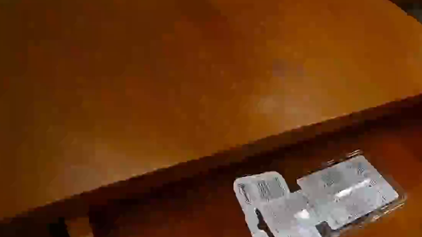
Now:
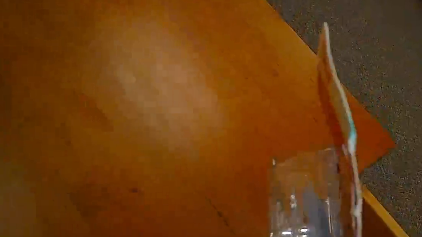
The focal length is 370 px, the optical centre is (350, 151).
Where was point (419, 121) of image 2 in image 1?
out of view
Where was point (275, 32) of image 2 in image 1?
[390, 10]
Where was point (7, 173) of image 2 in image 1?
[233, 54]
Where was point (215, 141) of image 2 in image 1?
[351, 55]
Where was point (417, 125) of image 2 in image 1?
out of view
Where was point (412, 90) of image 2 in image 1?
out of view
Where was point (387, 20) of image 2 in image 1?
out of view
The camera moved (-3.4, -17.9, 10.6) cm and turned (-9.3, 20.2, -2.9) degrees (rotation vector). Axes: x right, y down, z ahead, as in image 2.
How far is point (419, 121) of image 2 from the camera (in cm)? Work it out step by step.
Match in image 1: out of view, so can't triangulate
Estimated depth ≈ 169.3 cm
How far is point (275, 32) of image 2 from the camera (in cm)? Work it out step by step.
Match in image 1: (390, 10)
Lens distortion: small
With the camera's turn undone = (390, 10) rotated by (9.3, -20.2, 2.9) degrees = (265, -70)
Shift in y = -70 − 32 = -102 px
Pixels from centre = -70 − 151 = -221 px
Depth = (focal length × move down − pixels from centre × move ahead) / shift = (370 × (-17.9) − (-221) × 10.6) / (-102) = (-6623 − (-2342.6)) / (-102) = -4280.4 / (-102) = 42.0 cm
